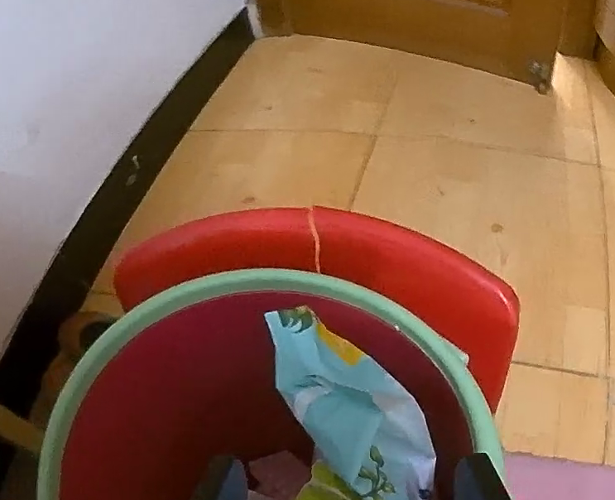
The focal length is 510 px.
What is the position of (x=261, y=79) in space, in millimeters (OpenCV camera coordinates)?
(-130, -467, 1338)

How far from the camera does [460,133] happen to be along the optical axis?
3.489ft

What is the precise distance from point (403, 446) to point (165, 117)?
1084 millimetres

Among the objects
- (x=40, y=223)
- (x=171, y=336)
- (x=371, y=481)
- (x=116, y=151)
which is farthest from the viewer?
(x=116, y=151)

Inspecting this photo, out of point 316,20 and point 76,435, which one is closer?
point 76,435

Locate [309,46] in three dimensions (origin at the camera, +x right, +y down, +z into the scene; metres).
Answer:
(-0.002, -0.594, 1.408)

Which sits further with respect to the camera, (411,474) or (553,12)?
(553,12)

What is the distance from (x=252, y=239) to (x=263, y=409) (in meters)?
0.112

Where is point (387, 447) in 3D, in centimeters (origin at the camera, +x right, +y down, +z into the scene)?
(3.6, 9.0, 22.0)

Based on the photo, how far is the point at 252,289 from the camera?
28.3 centimetres

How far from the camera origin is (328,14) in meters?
1.237

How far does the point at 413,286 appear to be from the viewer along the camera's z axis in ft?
0.953

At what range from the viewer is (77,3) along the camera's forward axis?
2.901 feet

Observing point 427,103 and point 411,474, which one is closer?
point 411,474

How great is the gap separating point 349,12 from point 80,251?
2.778 ft

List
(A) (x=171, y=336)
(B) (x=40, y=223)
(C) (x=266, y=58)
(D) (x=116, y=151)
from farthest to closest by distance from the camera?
1. (C) (x=266, y=58)
2. (D) (x=116, y=151)
3. (B) (x=40, y=223)
4. (A) (x=171, y=336)

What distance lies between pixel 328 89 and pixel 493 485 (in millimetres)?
1242

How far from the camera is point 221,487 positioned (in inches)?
4.03

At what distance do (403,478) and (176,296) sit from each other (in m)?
0.155

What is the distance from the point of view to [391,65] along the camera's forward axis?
4.166 ft

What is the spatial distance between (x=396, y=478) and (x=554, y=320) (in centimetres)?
65.0

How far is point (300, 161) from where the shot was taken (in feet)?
3.576

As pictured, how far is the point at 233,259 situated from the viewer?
0.315 meters
